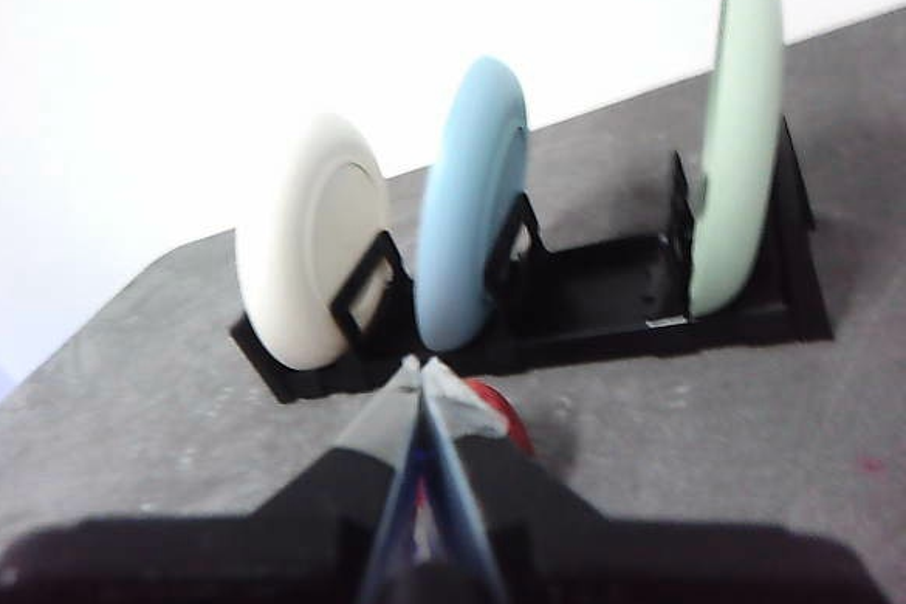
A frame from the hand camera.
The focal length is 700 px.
[request] How big is the sideways gap from the hand to the blue plate at pixel (477, 172), and which way?
[reply] Right by 3.1 cm.
[request] How far forward must the end effector still travel before its fingertips come level with the blue plate at pixel (477, 172)?
[reply] ~25.6 cm.
